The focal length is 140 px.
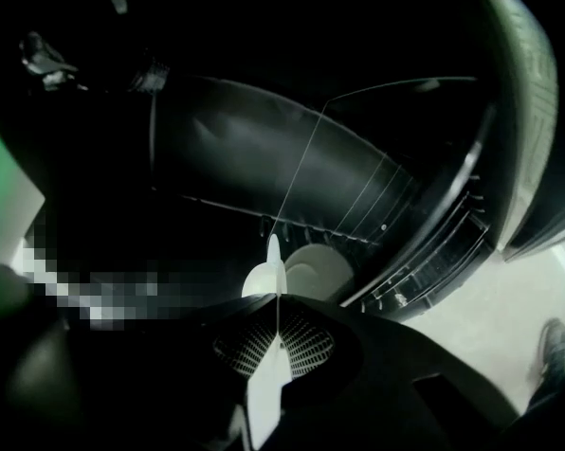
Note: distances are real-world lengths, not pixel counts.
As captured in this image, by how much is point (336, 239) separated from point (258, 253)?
0.909 feet

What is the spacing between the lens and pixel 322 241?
430 mm

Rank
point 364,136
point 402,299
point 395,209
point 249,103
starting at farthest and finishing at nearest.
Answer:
point 395,209 → point 402,299 → point 364,136 → point 249,103

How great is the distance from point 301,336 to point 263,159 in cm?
31.4

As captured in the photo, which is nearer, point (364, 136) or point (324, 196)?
point (364, 136)

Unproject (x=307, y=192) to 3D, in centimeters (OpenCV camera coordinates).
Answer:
(6.5, -8.4, 36.1)

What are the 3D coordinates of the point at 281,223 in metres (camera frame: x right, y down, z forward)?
(-0.004, -0.007, 0.405)

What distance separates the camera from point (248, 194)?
349mm

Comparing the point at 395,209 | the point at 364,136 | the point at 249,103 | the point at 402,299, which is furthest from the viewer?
the point at 395,209

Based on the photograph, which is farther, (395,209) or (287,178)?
(395,209)

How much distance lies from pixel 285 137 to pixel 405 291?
53.7 centimetres

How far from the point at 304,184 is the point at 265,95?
213 mm

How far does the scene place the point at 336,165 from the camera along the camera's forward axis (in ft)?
1.05

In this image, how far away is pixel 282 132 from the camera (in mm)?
264

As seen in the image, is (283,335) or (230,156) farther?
(230,156)

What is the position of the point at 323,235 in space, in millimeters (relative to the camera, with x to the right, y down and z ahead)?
(130, 31, 443)

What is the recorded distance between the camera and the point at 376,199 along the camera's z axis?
0.39m

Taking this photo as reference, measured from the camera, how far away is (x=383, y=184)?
358 mm

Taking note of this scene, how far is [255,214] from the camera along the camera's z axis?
38.6 centimetres

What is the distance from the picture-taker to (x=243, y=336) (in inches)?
2.59

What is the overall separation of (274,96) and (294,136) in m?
0.09

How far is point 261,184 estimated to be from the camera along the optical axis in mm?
335

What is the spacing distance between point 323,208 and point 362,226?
0.18 meters
